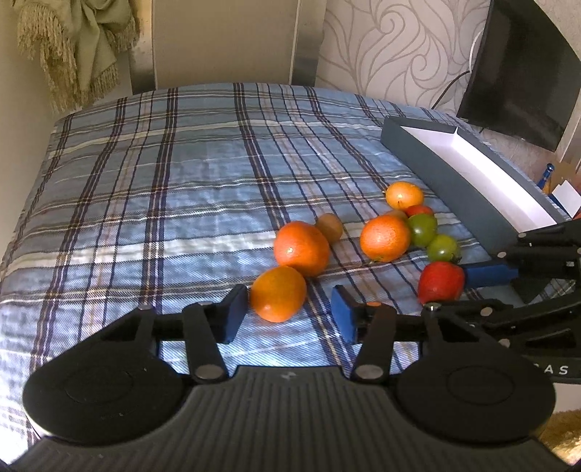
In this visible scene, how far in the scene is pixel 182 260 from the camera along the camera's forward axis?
0.622ft

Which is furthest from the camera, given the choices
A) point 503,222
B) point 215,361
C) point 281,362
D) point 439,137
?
point 439,137

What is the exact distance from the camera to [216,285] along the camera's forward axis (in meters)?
0.178

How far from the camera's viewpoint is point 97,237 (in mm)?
192

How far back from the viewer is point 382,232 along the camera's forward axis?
0.624 ft

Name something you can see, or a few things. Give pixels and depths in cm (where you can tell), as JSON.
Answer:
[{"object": "brown kiwi", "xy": [329, 227], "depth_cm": 20.6}, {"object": "fringed green cloth", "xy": [76, 44]}, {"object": "yellow-orange fruit", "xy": [404, 195], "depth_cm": 24.3}, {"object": "red fruit", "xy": [440, 282], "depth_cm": 15.5}, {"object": "dark screen", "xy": [523, 69]}]

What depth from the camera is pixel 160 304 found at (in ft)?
0.518

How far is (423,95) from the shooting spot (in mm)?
664

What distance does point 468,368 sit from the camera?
0.052 meters

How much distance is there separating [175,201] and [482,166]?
454 mm

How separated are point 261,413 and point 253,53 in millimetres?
583

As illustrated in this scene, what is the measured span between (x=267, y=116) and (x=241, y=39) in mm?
224

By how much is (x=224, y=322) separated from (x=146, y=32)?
55.5 cm

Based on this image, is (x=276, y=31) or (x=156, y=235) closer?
(x=156, y=235)

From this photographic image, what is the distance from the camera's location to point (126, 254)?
0.185 m

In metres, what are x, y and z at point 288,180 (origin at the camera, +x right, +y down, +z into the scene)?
(-0.001, -0.048, 0.275)

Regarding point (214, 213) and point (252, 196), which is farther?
point (252, 196)

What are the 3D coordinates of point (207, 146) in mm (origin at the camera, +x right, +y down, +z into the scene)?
(-100, -101, 312)
